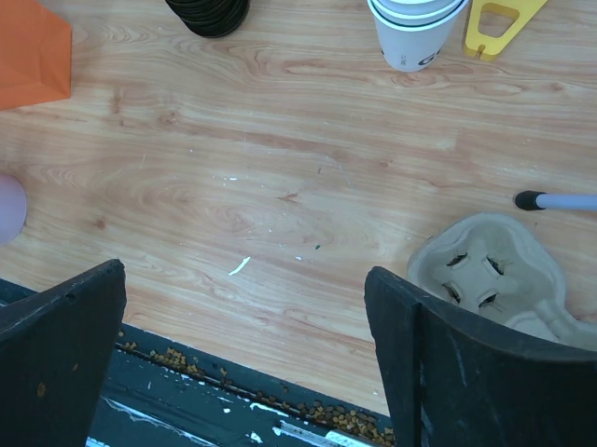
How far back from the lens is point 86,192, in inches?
Roughly 20.8in

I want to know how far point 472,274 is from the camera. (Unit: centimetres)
Roughly 38.8cm

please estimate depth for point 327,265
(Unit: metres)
Roughly 0.454m

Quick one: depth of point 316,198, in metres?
Roughly 0.464m

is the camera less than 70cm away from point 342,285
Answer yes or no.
Yes

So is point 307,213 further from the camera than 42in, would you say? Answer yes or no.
No

